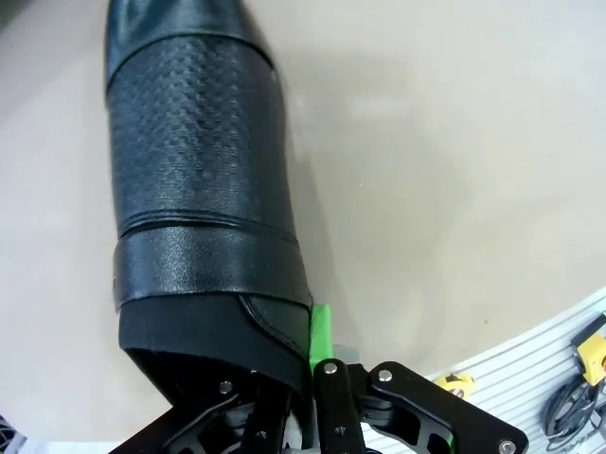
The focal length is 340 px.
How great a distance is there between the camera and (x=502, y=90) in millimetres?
161

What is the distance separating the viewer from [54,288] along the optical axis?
0.209m

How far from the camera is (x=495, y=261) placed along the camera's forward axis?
0.199m

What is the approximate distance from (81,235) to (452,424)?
0.739 ft

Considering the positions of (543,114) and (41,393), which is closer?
(543,114)

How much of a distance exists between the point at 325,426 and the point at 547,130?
0.203 m

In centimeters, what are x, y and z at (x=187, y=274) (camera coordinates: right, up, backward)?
(-3.4, -1.2, -9.6)

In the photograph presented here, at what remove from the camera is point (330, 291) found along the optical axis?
8.11 inches

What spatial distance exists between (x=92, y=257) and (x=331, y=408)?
18.9 centimetres

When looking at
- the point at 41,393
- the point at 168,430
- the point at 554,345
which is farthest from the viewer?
the point at 554,345

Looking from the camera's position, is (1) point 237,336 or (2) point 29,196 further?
(2) point 29,196

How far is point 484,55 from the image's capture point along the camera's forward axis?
0.154 meters

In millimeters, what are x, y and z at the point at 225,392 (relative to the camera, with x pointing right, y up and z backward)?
(-24, -50, -98)

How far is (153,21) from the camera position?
11.1cm

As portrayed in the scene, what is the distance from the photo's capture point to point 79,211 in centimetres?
18.8

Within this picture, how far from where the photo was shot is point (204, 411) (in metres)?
0.092

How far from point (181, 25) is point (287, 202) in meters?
0.082

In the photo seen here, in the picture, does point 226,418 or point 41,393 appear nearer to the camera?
point 226,418

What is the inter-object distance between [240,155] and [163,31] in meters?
0.061

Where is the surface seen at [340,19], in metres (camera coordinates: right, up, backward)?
(0.018, 0.108, -0.151)

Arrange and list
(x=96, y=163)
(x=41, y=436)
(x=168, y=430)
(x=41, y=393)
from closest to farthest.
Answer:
1. (x=168, y=430)
2. (x=96, y=163)
3. (x=41, y=393)
4. (x=41, y=436)

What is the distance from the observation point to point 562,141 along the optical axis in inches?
6.68
